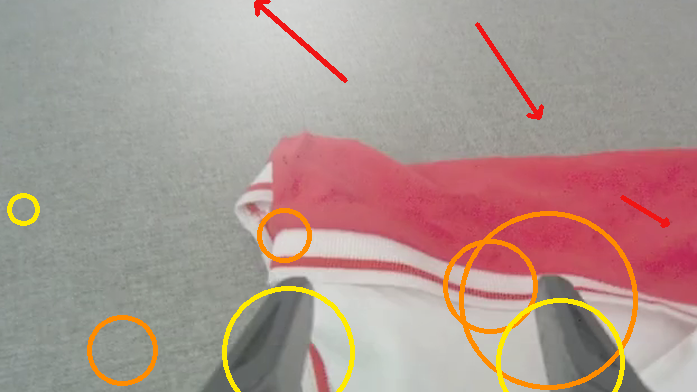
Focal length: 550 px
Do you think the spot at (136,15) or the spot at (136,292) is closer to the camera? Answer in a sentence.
Looking at the spot at (136,15) and the spot at (136,292), what sits nearer the lens is the spot at (136,292).

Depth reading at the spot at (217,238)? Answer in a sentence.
The distance between the lens and the spot at (217,238) is 20.3 centimetres.

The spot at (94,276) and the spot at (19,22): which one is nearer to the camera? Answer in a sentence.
Comparing the spot at (94,276) and the spot at (19,22), the smaller distance from the camera belongs to the spot at (94,276).

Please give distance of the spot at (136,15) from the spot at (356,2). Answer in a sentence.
The straight-line distance between the spot at (136,15) and the spot at (356,2) is 10.9 centimetres.

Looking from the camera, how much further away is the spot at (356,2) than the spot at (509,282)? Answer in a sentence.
The spot at (356,2) is farther from the camera than the spot at (509,282) by 11.3 centimetres.

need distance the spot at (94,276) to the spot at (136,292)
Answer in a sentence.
The distance separating the spot at (94,276) and the spot at (136,292) is roughly 1.6 centimetres.

